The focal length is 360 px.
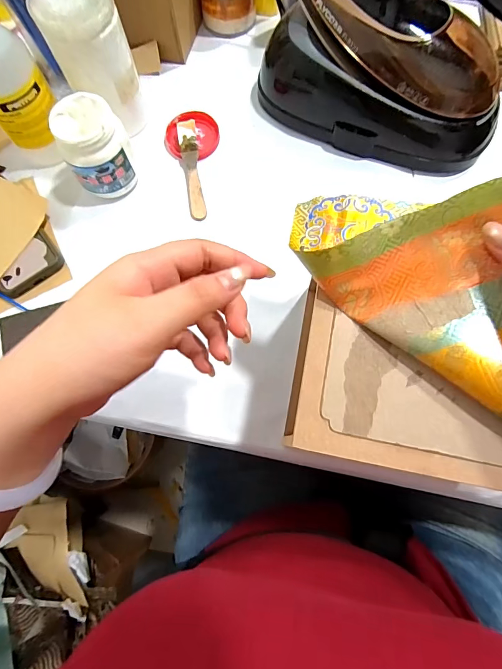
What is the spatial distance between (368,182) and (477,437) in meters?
0.343

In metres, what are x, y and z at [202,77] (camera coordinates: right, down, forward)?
(-0.070, -0.371, 0.525)

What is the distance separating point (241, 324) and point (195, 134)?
0.362 m

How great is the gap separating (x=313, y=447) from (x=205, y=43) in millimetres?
604

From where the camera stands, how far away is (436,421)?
0.786 feet

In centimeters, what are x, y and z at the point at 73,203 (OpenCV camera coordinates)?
(-22.5, -16.6, 46.3)

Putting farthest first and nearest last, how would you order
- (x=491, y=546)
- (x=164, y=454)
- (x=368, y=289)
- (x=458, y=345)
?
1. (x=164, y=454)
2. (x=491, y=546)
3. (x=368, y=289)
4. (x=458, y=345)

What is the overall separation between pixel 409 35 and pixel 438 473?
1.396 feet

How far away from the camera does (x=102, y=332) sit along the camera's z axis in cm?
17.7

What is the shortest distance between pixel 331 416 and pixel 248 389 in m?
0.160

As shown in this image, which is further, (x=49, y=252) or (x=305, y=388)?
(x=49, y=252)

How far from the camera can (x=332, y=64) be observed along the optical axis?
41.4 centimetres

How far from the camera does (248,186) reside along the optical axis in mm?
476

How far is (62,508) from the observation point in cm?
66.7

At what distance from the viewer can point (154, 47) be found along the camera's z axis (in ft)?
1.658

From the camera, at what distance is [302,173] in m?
0.480

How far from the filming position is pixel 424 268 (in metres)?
0.242

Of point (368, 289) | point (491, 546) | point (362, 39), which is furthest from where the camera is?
point (491, 546)

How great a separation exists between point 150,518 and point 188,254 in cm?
101.8

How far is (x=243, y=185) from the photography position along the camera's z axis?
0.474 metres

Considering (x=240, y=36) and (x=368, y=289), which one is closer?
(x=368, y=289)

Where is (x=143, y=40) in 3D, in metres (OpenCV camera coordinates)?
(-0.147, -0.401, 0.497)

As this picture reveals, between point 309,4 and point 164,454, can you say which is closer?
point 309,4
